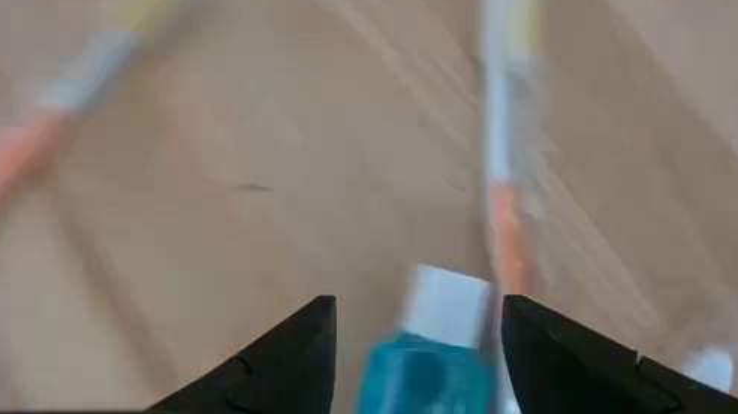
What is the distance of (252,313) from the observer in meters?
0.158

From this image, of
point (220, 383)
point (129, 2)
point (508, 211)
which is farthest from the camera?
point (129, 2)

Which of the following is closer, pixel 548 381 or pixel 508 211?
pixel 548 381

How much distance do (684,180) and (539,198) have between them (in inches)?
1.78

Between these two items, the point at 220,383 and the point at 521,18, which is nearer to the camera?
the point at 220,383

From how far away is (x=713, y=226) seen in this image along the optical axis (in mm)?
147

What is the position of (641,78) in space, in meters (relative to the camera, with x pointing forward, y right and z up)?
(0.156, 0.087, 0.041)

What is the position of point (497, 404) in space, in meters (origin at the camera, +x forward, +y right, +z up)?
(0.143, 0.039, -0.060)

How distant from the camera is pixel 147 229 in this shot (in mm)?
165

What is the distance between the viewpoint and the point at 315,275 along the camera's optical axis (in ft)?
0.516

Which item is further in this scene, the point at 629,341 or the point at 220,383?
the point at 629,341

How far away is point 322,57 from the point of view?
167 millimetres

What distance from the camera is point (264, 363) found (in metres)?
0.070

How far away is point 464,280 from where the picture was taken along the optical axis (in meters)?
0.133

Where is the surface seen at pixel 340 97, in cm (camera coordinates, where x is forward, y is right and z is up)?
(16.5, -1.0, 3.7)

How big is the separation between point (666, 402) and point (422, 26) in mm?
138

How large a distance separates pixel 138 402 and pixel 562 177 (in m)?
0.157

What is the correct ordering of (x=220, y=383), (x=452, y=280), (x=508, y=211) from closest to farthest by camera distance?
(x=220, y=383) < (x=452, y=280) < (x=508, y=211)

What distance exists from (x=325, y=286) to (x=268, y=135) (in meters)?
0.055

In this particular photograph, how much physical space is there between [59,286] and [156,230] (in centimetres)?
4.0

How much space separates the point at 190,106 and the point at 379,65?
0.219 ft

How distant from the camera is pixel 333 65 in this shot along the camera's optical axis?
0.546 ft

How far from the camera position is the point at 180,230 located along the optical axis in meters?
0.164
